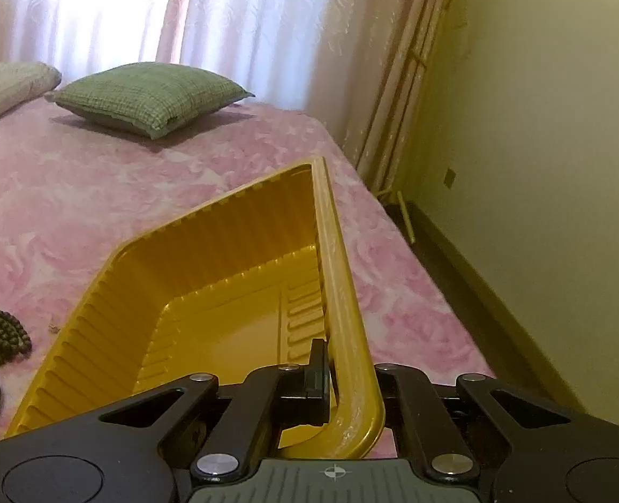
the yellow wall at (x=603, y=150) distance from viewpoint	0.994 metres.
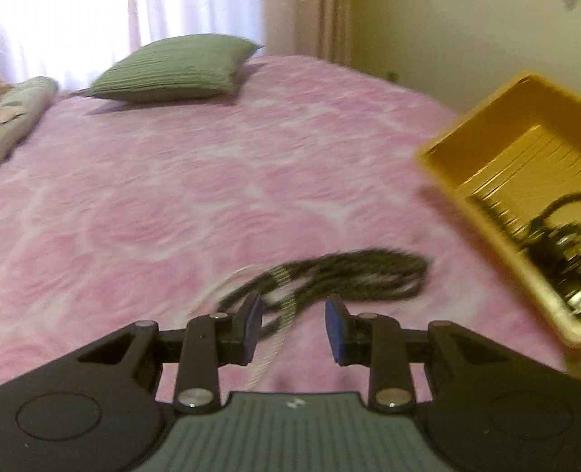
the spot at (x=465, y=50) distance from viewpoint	1.320 metres.
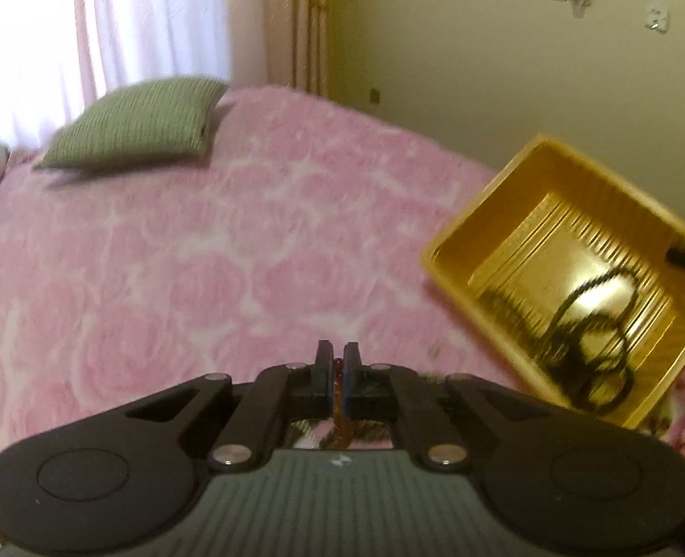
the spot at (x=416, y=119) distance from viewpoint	1.760 metres.
